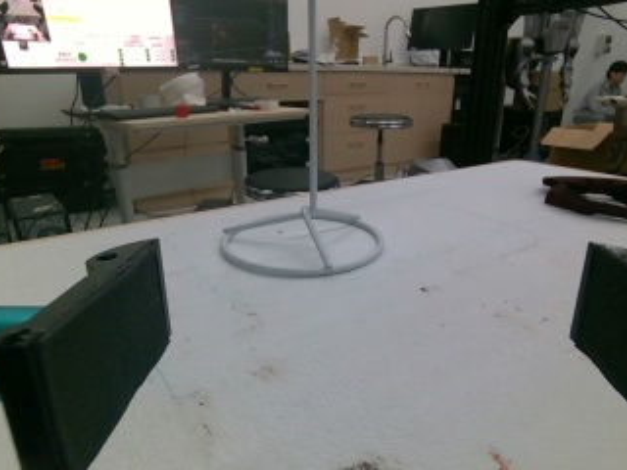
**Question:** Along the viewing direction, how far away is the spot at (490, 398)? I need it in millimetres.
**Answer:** 188 millimetres

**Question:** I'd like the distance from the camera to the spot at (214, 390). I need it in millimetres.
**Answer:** 197 millimetres

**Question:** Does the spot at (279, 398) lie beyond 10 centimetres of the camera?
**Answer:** yes

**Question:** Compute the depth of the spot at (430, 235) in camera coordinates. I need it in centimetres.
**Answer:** 38.0 centimetres

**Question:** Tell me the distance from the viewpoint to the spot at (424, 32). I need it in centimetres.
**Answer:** 349.2 centimetres

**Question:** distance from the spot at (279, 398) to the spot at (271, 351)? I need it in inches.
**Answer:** 1.4 inches

